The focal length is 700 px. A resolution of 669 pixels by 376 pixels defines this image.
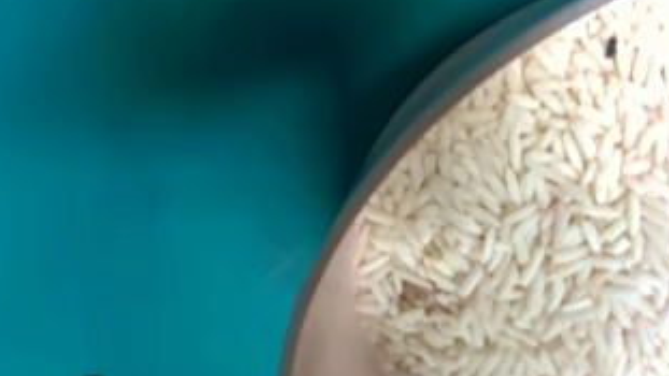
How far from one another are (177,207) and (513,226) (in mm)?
62

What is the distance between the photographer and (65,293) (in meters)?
0.14

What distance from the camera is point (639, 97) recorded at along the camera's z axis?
0.11 metres

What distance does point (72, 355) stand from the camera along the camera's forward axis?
0.481 feet

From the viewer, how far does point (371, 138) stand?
131 mm

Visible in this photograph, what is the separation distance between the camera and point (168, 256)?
13.8cm

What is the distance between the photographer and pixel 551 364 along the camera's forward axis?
5.00 inches

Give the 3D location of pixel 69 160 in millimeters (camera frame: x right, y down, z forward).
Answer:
(-51, -5, 130)

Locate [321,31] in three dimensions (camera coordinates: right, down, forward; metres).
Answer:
(-0.003, -0.028, 0.123)

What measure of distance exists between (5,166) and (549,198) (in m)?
0.10

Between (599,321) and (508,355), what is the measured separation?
0.02 meters

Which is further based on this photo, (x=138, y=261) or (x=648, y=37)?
(x=138, y=261)

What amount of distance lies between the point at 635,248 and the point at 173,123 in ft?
0.27

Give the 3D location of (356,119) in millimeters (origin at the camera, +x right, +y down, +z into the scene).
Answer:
(3, -13, 129)

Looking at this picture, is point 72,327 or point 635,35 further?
point 72,327

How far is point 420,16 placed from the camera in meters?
0.12

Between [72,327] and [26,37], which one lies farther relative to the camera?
[72,327]

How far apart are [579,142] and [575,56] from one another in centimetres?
1.3

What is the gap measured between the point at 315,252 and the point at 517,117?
4.7cm

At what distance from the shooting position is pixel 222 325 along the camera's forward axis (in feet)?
0.47

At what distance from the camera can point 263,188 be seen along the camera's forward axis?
133 mm
